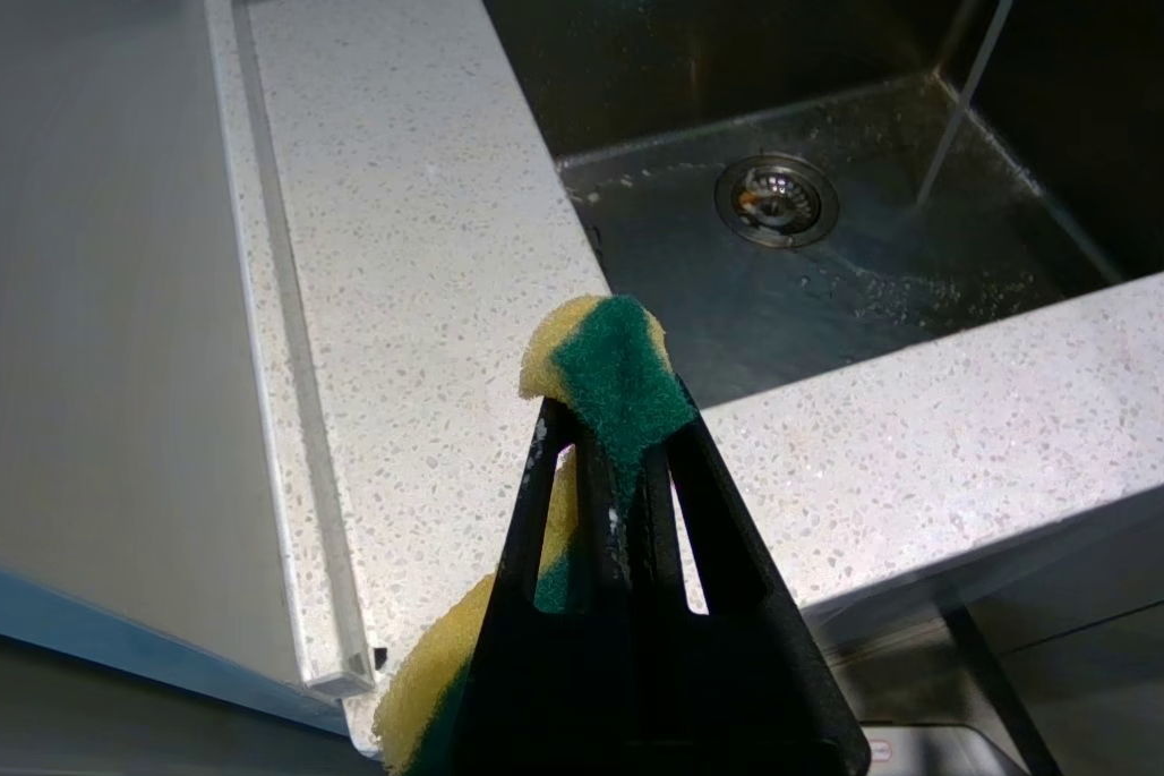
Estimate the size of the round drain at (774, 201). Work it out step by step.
Real span ≈ 11.4 cm
Endpoints: (716, 201), (837, 201)
Span in pixels = 837 − 716 = 121 px
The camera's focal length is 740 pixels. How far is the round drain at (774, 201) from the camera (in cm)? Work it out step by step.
Depth = focal length × real span / span in pixels = 740 × 11.4 / 121 = 69.7 cm
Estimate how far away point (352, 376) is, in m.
0.355
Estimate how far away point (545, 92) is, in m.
0.644
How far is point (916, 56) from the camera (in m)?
0.732
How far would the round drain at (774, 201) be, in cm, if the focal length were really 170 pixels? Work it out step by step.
Depth = focal length × real span / span in pixels = 170 × 11.4 / 121 = 16.0 cm
